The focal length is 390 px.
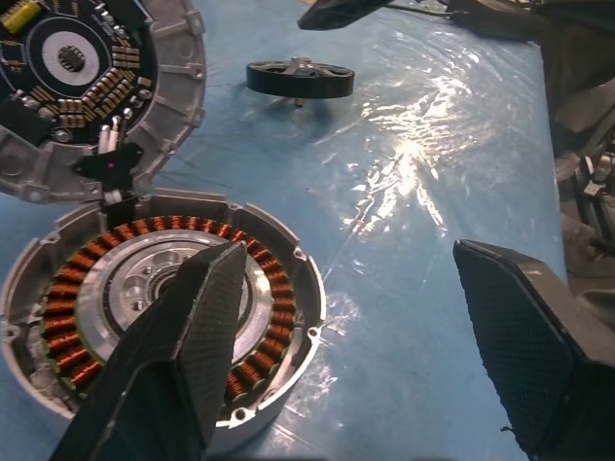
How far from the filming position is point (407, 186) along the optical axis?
0.263 m

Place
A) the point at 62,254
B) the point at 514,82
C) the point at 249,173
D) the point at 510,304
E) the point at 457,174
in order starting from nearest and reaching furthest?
1. the point at 510,304
2. the point at 62,254
3. the point at 249,173
4. the point at 457,174
5. the point at 514,82

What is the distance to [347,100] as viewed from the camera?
1.112ft

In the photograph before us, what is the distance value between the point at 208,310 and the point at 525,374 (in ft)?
0.201

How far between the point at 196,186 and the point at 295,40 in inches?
11.43

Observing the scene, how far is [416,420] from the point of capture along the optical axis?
14.9cm

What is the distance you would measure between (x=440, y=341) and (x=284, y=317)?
8.9 centimetres

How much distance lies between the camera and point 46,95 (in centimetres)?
11.8

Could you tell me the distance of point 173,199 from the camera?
14.9cm

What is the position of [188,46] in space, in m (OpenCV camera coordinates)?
(-0.043, -0.068, 0.140)

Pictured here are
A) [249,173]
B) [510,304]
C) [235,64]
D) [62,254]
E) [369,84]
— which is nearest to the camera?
[510,304]

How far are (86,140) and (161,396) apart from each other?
0.338 feet

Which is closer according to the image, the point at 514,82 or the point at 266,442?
the point at 266,442

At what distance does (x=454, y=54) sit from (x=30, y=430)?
24.33 inches

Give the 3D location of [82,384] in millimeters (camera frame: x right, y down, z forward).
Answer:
(-59, 40, 99)

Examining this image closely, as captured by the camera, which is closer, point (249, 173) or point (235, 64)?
point (249, 173)

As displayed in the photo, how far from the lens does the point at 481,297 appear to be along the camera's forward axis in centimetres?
8.9

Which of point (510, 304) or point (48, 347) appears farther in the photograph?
point (48, 347)

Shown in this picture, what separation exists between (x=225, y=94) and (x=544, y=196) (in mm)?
264

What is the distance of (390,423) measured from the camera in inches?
5.73

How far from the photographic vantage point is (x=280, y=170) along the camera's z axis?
238 mm

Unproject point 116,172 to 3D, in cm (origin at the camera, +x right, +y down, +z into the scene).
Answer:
(-6.7, -2.0, 13.5)

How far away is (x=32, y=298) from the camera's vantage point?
0.114 metres
